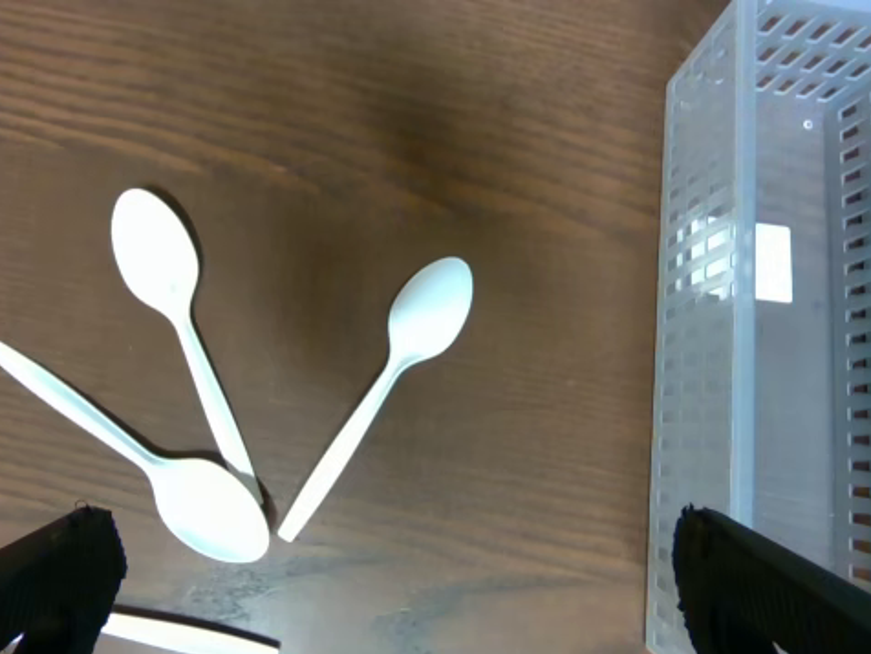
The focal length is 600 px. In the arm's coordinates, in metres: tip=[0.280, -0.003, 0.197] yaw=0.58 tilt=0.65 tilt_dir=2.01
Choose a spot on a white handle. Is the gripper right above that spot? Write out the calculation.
White handle: pixel (339, 451)
Spot straight below the gripper: (343, 473)
Offset right in the image ≈ -0.003 m
Offset up in the image ≈ 0.010 m
Image right, in the arm's axes = (cos(yaw), sin(yaw)) = (cos(0.58), sin(0.58)) = (0.836, 0.548)
Image up, in the arm's axes = (-sin(yaw), cos(yaw)) = (-0.548, 0.836)
Move = offset right * image right + offset up * image up = -0.003 * (0.836, 0.548) + 0.010 * (-0.548, 0.836) = (-0.008, 0.007) m
Target = tip + move = (0.280, -0.003) + (-0.008, 0.007) = (0.272, 0.004) m
Distance to move = sqrt((-0.008)^2 + 0.007^2) = 0.011 m
Lined up (within 0.02 m)? 0.011 < 0.02, so yes
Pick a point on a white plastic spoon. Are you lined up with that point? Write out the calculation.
White plastic spoon: pixel (432, 303)
Spot straight below the gripper: (343, 473)
Offset right in the image ≈ 0.045 m
Offset up in the image ≈ 0.087 m
Image right, in the arm's axes = (cos(yaw), sin(yaw)) = (cos(0.58), sin(0.58)) = (0.836, 0.548)
Image up, in the arm's axes = (-sin(yaw), cos(yaw)) = (-0.548, 0.836)
Move = offset right * image right + offset up * image up = 0.045 * (0.836, 0.548) + 0.087 * (-0.548, 0.836) = (-0.010, 0.097) m
Target = tip + move = (0.280, -0.003) + (-0.010, 0.097) = (0.270, 0.094) m
Distance to move = sqrt((-0.010)^2 + 0.097^2) = 0.098 m
Lined up (within 0.02 m)? 0.098 >= 0.02, so no
